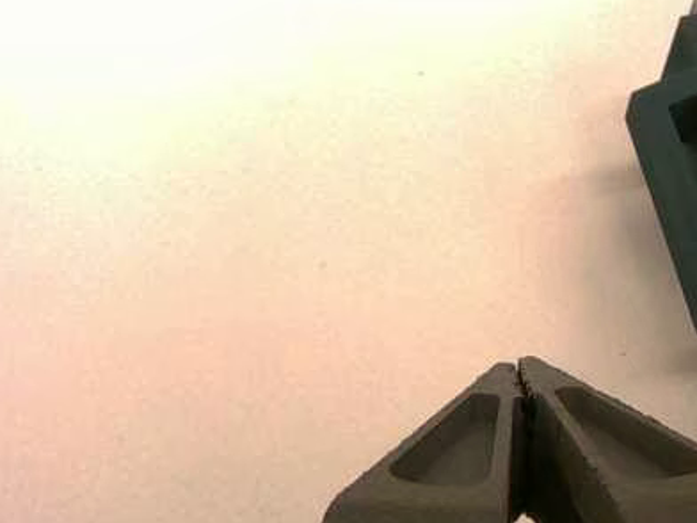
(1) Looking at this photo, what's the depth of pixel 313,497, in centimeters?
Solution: 37.2 centimeters
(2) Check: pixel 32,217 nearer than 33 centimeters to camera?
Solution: no
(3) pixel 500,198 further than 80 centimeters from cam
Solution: no
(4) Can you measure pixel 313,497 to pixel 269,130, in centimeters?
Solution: 21.6 centimeters
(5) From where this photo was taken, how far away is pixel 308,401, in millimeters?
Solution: 393 millimeters
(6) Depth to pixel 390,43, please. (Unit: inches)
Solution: 19.2 inches
